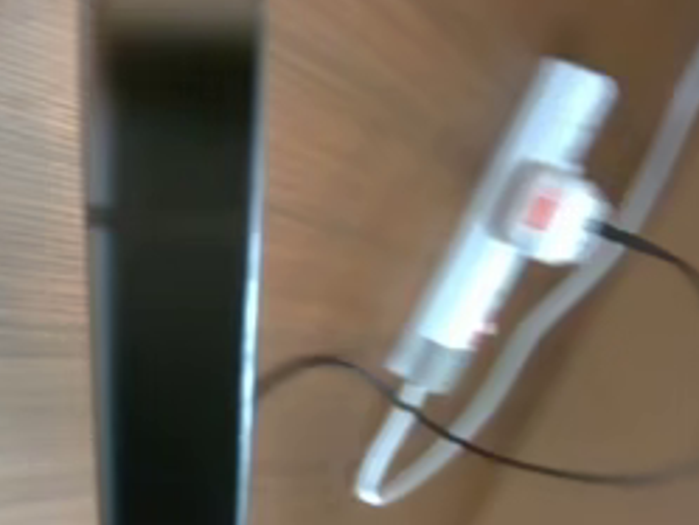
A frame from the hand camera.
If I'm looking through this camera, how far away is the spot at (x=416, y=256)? 52.4 cm
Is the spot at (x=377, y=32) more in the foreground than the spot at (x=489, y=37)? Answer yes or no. yes
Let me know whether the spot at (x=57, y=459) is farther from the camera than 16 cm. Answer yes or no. yes
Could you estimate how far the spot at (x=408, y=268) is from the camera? 52.0 cm
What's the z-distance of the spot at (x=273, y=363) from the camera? 44.2 cm
